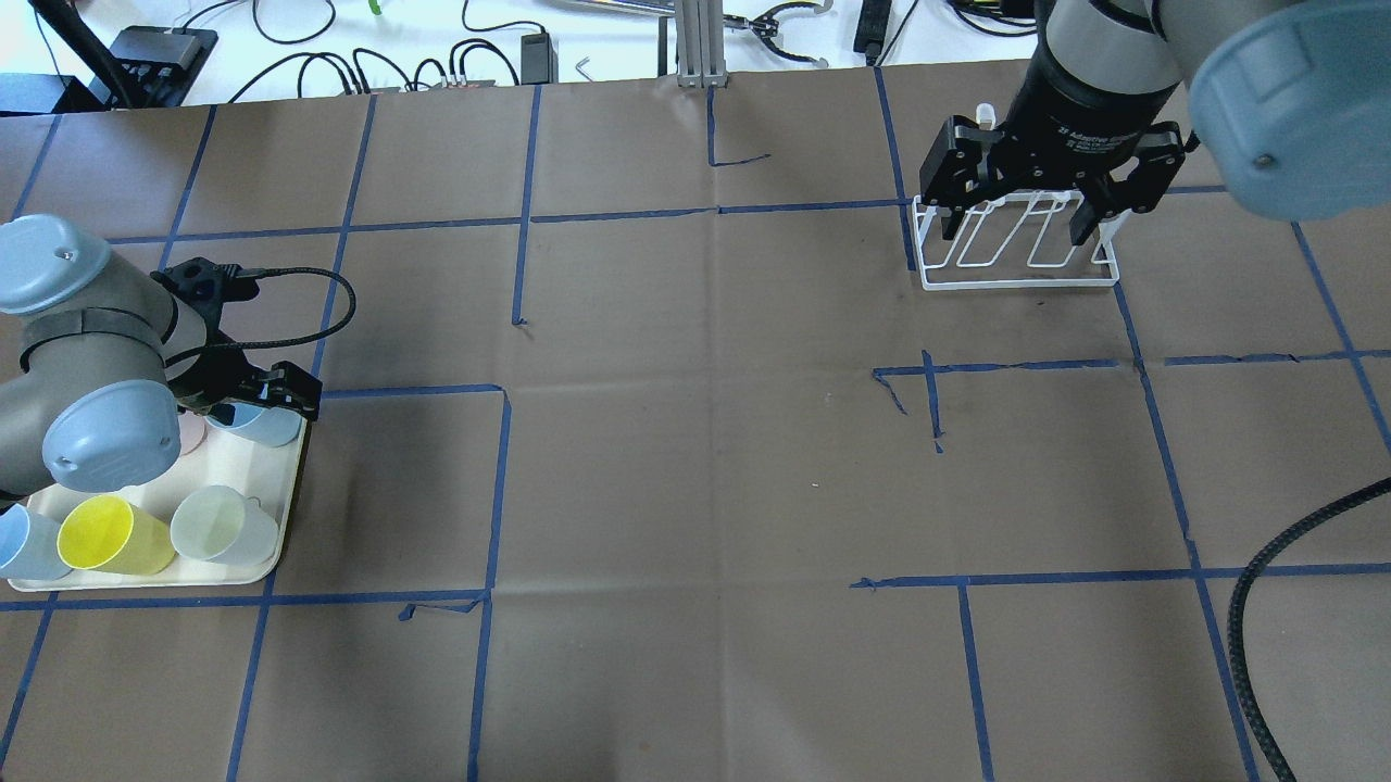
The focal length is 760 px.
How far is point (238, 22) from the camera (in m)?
1.301
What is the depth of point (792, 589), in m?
0.779
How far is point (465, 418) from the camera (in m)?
0.883
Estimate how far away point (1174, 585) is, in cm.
76.4
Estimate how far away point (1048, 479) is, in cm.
81.3
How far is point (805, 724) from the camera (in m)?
0.725
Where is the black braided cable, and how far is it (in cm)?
(1269, 556), 33.6 cm
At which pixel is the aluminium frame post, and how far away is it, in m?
(700, 61), 1.029 m
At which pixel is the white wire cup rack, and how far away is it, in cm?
(1017, 241), 93.5 cm
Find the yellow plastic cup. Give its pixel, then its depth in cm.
(101, 531), 80.1 cm
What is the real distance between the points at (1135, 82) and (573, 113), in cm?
82.8
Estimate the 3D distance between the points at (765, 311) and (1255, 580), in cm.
63.4
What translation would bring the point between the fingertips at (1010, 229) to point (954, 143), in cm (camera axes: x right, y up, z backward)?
-7.1, 3.4, 9.0
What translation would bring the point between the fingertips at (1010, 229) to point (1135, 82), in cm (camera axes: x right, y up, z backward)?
-1.3, 3.4, 18.3
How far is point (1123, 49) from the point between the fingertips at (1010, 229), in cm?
20.4
